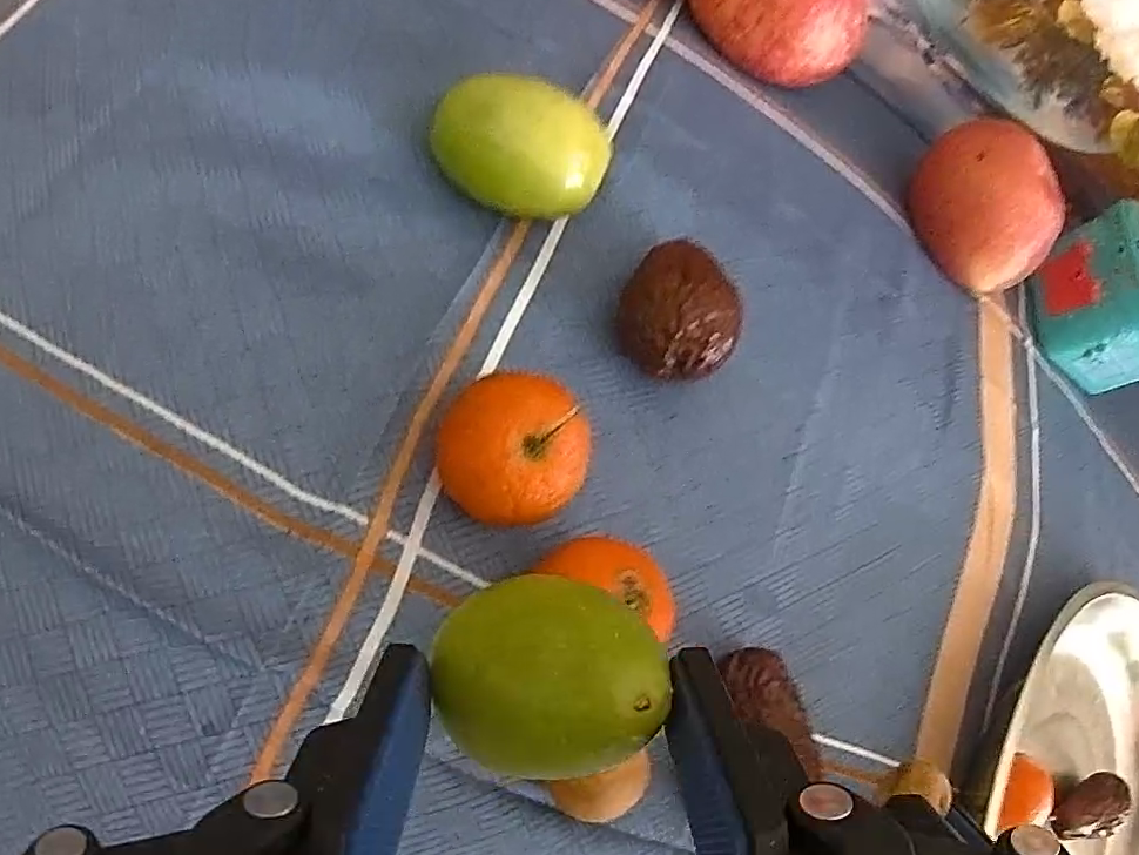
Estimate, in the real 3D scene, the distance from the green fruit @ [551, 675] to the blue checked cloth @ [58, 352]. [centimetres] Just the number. 13.5
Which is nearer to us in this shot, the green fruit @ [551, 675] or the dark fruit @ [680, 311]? green fruit
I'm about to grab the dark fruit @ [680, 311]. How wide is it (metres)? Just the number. 0.036
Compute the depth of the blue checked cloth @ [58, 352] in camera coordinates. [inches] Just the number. 5.6
